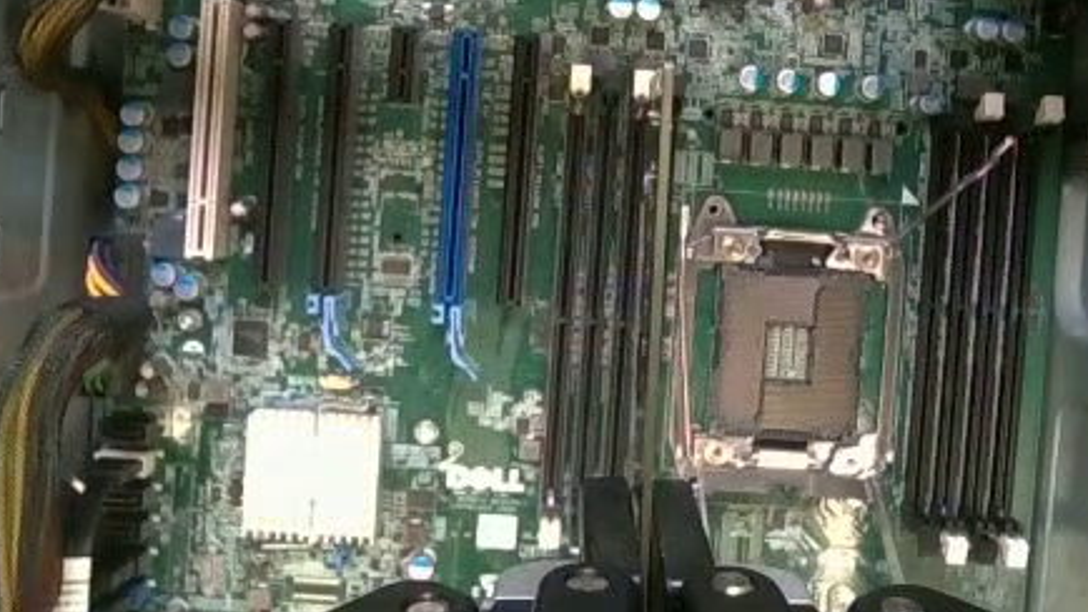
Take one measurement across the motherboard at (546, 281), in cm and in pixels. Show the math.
True size ≈ 30.8 cm
Edge pixels: (148, 291), (1050, 270)
Size in the image = √((1050 - 148)² + (291 - 270)²) = 902 px
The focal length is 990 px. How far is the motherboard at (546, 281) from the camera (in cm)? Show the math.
Distance from the camera = focal length · true size / size in the image = 990 · 30.8 / 902 = 33.8 cm
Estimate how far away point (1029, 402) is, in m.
0.339
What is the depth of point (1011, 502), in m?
0.338
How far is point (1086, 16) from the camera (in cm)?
32.7
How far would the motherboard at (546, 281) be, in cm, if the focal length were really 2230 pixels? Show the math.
Distance from the camera = focal length · true size / size in the image = 2230 · 30.8 / 902 = 76.1 cm
